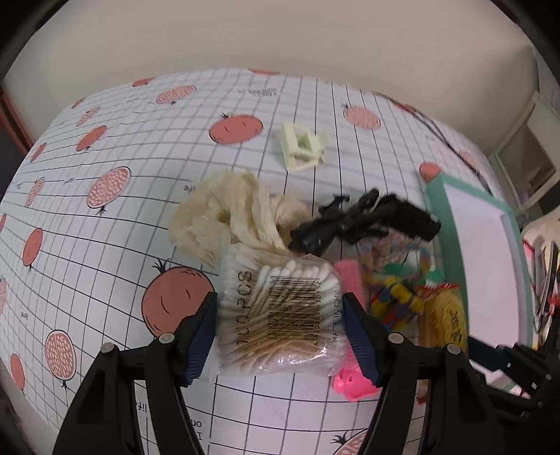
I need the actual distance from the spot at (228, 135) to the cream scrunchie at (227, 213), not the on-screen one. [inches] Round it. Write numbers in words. six inches
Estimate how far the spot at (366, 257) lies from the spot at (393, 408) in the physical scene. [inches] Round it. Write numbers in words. six inches
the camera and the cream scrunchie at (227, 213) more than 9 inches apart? no
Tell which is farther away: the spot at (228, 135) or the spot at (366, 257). the spot at (228, 135)
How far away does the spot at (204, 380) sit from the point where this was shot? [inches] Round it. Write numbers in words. five inches
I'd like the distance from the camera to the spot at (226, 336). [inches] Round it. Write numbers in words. four inches
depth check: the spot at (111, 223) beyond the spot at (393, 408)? yes
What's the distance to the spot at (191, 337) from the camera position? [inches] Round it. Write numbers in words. three inches
